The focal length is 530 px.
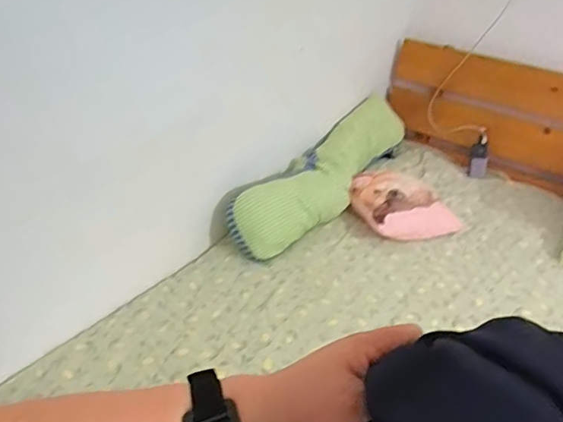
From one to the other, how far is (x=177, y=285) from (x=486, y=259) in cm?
81.2

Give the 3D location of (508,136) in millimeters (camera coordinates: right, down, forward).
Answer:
(758, -247, 1768)

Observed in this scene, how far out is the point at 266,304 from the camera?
119.6cm

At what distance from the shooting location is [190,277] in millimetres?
1262

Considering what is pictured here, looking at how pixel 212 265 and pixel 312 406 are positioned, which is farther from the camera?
pixel 212 265

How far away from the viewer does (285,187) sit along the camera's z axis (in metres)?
1.400

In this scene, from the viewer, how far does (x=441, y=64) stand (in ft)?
5.923

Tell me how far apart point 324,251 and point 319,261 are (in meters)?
0.047

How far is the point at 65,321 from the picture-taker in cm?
105.2

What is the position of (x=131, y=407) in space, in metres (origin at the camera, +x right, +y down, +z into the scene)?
(-0.098, 0.129, 0.342)

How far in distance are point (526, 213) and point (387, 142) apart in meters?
0.477

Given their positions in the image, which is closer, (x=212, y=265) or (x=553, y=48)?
(x=212, y=265)

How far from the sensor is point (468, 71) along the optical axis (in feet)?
5.828

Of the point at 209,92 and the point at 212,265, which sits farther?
the point at 212,265

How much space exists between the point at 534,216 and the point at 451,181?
0.278 meters

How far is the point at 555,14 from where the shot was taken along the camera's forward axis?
5.144 ft

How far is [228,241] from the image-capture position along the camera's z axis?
137.9 cm

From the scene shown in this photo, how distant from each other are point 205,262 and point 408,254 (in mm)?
532

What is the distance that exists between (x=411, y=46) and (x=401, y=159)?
38.7cm

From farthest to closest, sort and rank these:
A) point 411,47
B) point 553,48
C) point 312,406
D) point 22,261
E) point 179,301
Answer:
1. point 411,47
2. point 553,48
3. point 179,301
4. point 22,261
5. point 312,406

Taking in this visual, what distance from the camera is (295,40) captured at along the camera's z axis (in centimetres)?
129.7

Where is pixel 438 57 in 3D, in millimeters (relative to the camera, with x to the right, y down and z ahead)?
(535, -524, 1799)

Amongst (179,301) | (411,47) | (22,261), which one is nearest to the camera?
(22,261)
